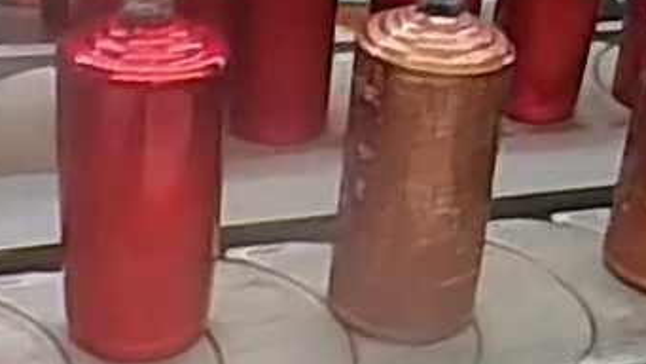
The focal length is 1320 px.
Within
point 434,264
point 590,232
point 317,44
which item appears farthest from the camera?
point 317,44

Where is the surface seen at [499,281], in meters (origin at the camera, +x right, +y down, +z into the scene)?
(0.108, 0.061, 0.807)

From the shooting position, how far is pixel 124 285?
2.325ft

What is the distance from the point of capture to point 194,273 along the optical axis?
71.6 centimetres

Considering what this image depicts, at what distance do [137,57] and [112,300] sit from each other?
0.435 feet

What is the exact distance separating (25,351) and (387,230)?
200 millimetres

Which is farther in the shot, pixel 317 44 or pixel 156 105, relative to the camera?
pixel 317 44

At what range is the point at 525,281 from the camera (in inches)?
32.10

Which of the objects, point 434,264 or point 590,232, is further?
point 590,232

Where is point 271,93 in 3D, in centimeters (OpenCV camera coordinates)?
(-3.7, -6.5, 98.1)

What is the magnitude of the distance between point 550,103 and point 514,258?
0.300 metres

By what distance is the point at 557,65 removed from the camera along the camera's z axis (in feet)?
3.542

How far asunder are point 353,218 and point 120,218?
0.128m

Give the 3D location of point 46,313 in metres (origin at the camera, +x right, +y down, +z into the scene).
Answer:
(-0.150, 0.071, 0.749)

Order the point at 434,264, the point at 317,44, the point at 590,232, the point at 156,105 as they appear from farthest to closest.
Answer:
the point at 317,44 → the point at 590,232 → the point at 434,264 → the point at 156,105

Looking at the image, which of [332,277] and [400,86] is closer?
[400,86]

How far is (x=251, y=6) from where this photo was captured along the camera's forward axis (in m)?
0.964

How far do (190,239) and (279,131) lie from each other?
29.3 centimetres

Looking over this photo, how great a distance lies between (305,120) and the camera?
3.224 feet

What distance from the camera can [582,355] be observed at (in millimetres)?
752

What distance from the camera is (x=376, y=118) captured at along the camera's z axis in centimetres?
70.8

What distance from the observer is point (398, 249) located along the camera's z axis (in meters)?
0.728
